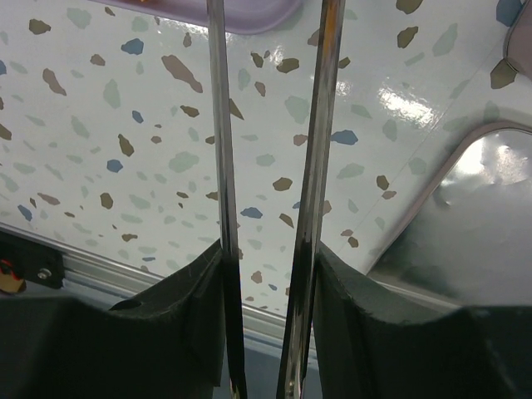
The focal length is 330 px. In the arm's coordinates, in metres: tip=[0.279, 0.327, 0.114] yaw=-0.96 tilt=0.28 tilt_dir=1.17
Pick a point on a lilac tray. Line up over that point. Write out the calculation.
Lilac tray: at (248, 17)
Where the gripper would land: (292, 142)
Gap right in the picture ≈ -0.028 m
Gap up in the picture ≈ 0.079 m
Picture right, in the arm's axes = (cos(yaw), sin(yaw)) = (cos(-0.96), sin(-0.96)) = (0.574, -0.819)
Picture up, in the arm's axes = (-sin(yaw), cos(yaw)) = (0.819, 0.574)
Move = gap right × picture right + gap up × picture up = -0.028 × (0.574, -0.819) + 0.079 × (0.819, 0.574) = (0.049, 0.068) m
Target = tip + move = (0.279, 0.327) + (0.049, 0.068) = (0.328, 0.395) m
Length of the move = √(0.049² + 0.068²) = 0.084 m
Already lined up (within 0.02 m)? 0.084 ≥ 0.02, so no
